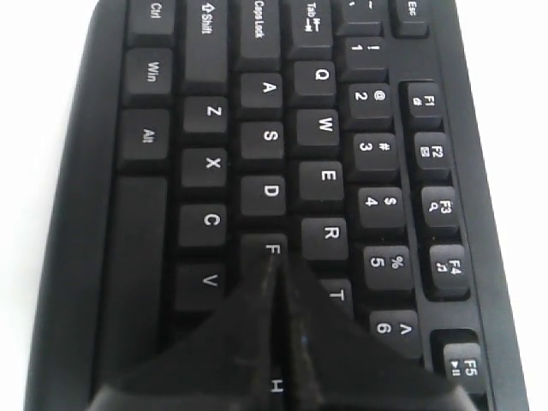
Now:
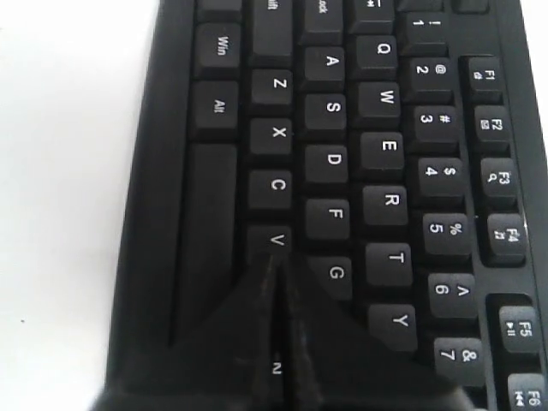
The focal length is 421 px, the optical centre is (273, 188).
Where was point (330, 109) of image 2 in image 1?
[267, 137]
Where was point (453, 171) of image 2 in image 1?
[393, 201]
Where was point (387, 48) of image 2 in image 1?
[325, 74]
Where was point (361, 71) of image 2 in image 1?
[299, 98]
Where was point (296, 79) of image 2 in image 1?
[232, 106]
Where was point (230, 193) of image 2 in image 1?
[159, 230]
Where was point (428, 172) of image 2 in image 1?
[368, 202]
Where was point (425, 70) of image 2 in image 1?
[364, 97]
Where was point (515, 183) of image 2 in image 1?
[457, 212]
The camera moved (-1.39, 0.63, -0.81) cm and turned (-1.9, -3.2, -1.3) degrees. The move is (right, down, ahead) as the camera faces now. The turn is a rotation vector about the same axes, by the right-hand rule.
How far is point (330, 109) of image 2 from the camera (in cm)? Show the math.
Match in image 1: (267, 137)
Lens distortion: small
Corrected for the turn = (267, 137) rotated by (1.9, 3.2, 1.3) degrees = (292, 123)
Shift in x = 292 - 330 = -38 px
Pixels from centre = 292 - 273 = 19 px
Depth = (focal length · move right - pixels from centre · move ahead) / shift = (421 · (-1.39) - 19 · (-0.81)) / (-38) = (-585.19 - (-15.39)) / (-38) = -569.8 / (-38) = 15.0 cm
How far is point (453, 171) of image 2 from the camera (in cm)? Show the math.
Match in image 1: (393, 201)
Lens distortion: small
Corrected for the turn = (393, 201) rotated by (1.9, 3.2, 1.3) degrees = (419, 190)
Shift in x = 419 - 453 = -34 px
Pixels from centre = 419 - 273 = 146 px
Depth = (focal length · move right - pixels from centre · move ahead) / shift = (421 · (-1.39) - 146 · (-0.81)) / (-34) = (-585.19 - (-118.26)) / (-34) = -466.93 / (-34) = 13.7 cm
